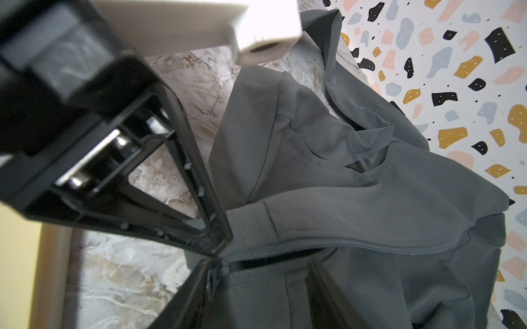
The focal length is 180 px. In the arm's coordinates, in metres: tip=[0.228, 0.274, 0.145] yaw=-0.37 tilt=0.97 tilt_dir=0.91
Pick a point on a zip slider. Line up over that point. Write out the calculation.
Zip slider: pixel (218, 270)
Spot straight below the gripper: (211, 262)
Gap right in the image ≈ -0.014 m (measured in the arm's xy plane; from this camera angle, the point appears right of the landing spot)
Gap up in the image ≈ -0.001 m
Image right, in the arm's axes = (cos(yaw), sin(yaw)) = (cos(-0.37), sin(-0.37)) = (0.932, -0.362)
Image up, in the arm's axes = (-sin(yaw), cos(yaw)) = (0.362, 0.932)
Move = gap right × image right + gap up × image up = -0.014 × (0.932, -0.362) + (-0.001) × (0.362, 0.932) = (-0.013, 0.004) m
Target = tip + move = (0.228, 0.274) + (-0.013, 0.004) = (0.215, 0.278) m
Length of the move = √((-0.013)² + 0.004²) = 0.014 m
Lined up before the move (within 0.02 m)? 0.014 < 0.02, so yes
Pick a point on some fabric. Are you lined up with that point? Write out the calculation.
Fabric: pixel (304, 156)
Spot straight below the gripper: (211, 262)
Gap right in the image ≈ 0.120 m
Gap up in the image ≈ 0.130 m
Image right, in the arm's axes = (cos(yaw), sin(yaw)) = (cos(-0.37), sin(-0.37)) = (0.932, -0.362)
Image up, in the arm's axes = (-sin(yaw), cos(yaw)) = (0.362, 0.932)
Move = gap right × image right + gap up × image up = 0.120 × (0.932, -0.362) + 0.130 × (0.362, 0.932) = (0.159, 0.078) m
Target = tip + move = (0.228, 0.274) + (0.159, 0.078) = (0.387, 0.352) m
Length of the move = √(0.159² + 0.078²) = 0.177 m
Lined up (within 0.02 m)? 0.177 ≥ 0.02, so no
